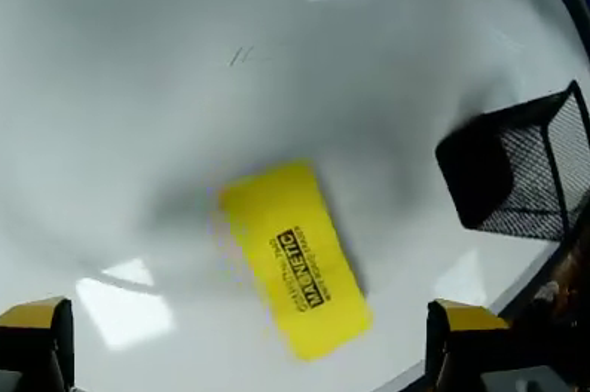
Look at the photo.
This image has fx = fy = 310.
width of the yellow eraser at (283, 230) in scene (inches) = 1.8
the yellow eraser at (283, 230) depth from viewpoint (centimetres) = 15.5
